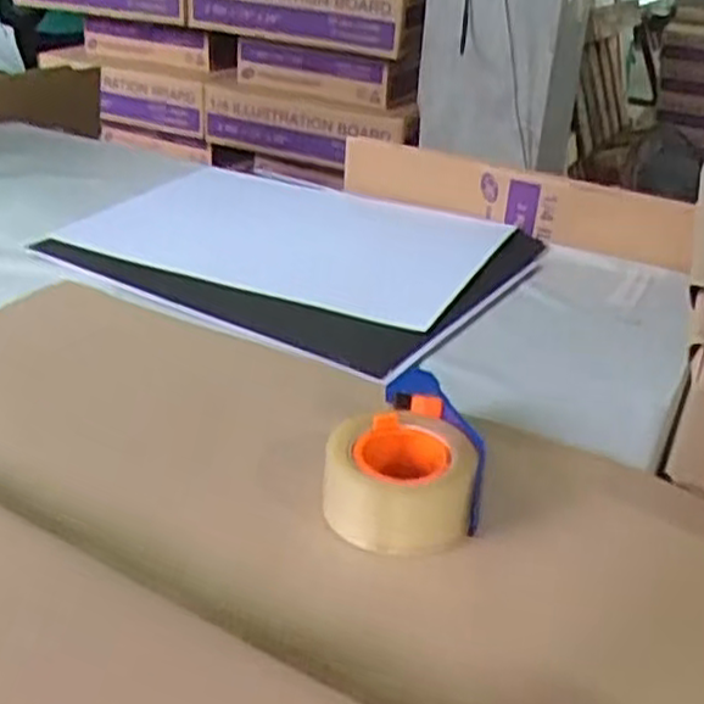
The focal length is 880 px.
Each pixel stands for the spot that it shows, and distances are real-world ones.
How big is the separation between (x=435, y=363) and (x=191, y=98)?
4.116 feet

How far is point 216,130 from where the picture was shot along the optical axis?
1940mm

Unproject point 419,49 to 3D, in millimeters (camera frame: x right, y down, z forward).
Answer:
(131, -587, 1681)

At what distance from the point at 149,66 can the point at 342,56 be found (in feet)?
1.781

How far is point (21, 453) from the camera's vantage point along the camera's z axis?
0.673 meters

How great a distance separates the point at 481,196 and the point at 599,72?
1.632 metres

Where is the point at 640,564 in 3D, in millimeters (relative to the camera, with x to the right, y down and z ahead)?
(209, 154, 639)

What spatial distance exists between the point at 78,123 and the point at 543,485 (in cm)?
126.2

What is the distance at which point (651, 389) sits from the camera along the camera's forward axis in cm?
90.0

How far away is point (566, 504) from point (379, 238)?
692 mm

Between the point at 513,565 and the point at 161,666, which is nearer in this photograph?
the point at 161,666

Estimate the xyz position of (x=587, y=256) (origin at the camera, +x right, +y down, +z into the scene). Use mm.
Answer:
(300, -122, 1109)

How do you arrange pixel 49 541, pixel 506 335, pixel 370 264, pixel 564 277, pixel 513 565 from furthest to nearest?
pixel 370 264, pixel 564 277, pixel 506 335, pixel 513 565, pixel 49 541

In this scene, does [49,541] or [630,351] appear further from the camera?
[630,351]

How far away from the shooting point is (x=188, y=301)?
3.000 ft

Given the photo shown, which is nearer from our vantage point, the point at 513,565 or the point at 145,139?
the point at 513,565

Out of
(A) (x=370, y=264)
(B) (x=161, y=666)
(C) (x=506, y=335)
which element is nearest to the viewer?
(B) (x=161, y=666)

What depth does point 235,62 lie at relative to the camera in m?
1.899

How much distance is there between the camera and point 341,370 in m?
0.818

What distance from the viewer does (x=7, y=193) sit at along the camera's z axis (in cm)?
123.1

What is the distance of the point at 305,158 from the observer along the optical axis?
1899 mm

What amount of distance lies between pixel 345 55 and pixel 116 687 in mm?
1495

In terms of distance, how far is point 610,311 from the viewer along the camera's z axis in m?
0.998
